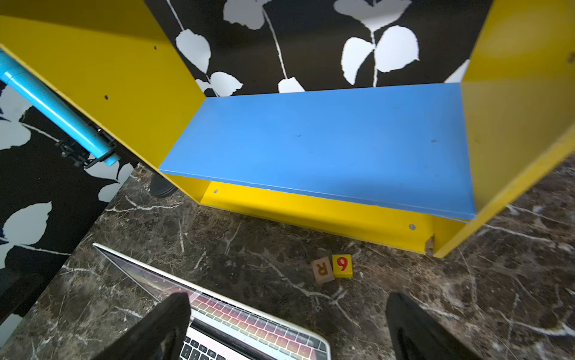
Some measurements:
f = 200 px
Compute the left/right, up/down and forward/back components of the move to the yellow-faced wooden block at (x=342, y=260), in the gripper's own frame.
9.2 cm right; 16.0 cm down; 18.0 cm forward.
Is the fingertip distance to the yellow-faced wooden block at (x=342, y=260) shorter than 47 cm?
Yes.
